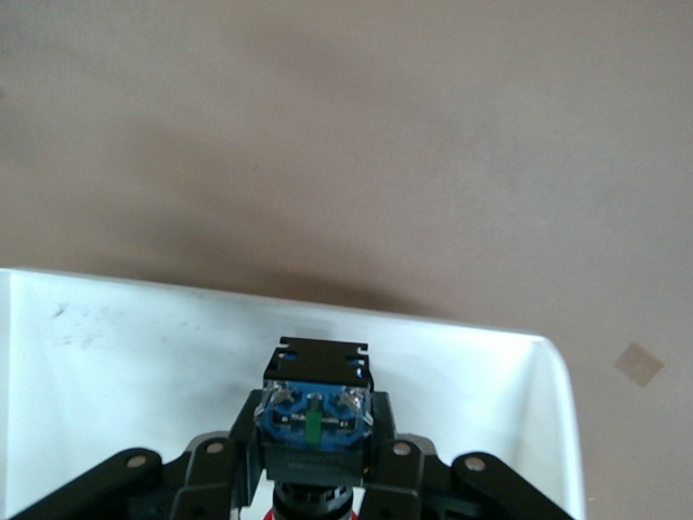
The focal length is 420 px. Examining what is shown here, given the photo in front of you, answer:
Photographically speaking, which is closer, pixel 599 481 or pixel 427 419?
pixel 427 419

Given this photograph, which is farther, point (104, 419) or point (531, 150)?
point (531, 150)

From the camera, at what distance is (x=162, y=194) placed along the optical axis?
337 millimetres

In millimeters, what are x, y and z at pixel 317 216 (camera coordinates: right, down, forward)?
(-24, -35, 326)

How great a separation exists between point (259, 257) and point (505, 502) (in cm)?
26.9

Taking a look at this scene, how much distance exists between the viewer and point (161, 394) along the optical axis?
0.809ft

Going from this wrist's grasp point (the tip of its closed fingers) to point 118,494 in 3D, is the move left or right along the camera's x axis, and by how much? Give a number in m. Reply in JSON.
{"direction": "left", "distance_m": 0.043}

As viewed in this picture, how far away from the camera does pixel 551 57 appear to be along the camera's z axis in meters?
0.297

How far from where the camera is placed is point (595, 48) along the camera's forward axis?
293mm

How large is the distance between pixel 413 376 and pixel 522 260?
0.493ft

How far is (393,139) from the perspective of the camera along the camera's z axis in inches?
12.36

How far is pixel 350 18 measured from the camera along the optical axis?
0.308 m

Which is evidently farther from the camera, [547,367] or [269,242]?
[269,242]

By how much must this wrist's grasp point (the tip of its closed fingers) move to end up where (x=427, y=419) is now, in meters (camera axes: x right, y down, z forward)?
(0.052, 0.025, 0.059)

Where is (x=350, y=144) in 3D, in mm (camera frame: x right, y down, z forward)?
(1, -89, 318)

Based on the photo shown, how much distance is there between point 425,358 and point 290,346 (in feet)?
0.282

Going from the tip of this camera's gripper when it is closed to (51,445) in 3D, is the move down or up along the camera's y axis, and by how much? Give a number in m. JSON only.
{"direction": "down", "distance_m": 0.045}

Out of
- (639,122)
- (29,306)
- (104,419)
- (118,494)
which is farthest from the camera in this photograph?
(639,122)

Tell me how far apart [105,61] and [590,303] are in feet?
1.381

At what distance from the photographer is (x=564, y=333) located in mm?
318

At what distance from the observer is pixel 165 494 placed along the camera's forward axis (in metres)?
0.105

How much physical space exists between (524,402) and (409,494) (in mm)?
136

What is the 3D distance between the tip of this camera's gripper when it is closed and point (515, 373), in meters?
0.096

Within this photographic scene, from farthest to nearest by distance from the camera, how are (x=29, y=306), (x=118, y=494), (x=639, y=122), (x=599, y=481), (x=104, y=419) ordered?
(x=599, y=481) > (x=639, y=122) > (x=104, y=419) > (x=29, y=306) > (x=118, y=494)

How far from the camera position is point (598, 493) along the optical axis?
0.329m

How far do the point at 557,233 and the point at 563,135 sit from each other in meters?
0.071

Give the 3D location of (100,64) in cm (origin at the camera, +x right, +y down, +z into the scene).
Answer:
(-19.8, -15.7, 33.0)
